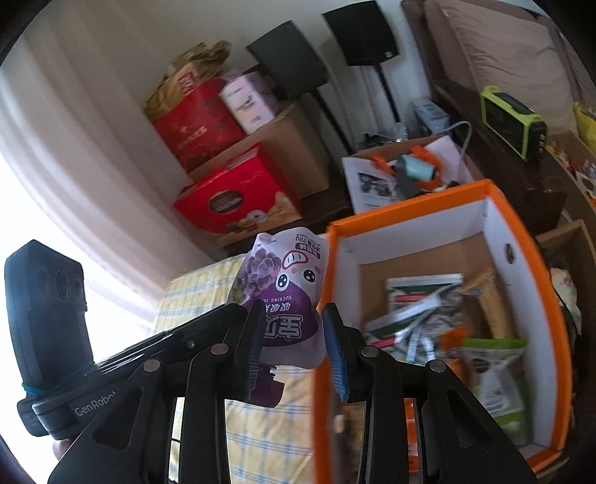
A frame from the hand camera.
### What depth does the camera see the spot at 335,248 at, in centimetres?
about 21.6 cm

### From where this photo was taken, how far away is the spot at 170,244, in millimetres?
about 552 mm

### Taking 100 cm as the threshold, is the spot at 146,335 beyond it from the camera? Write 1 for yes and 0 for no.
0

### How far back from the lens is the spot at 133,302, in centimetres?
about 45.7 cm

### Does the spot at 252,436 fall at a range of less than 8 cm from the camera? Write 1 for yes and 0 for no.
0

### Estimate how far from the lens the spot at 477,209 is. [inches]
about 6.8 in

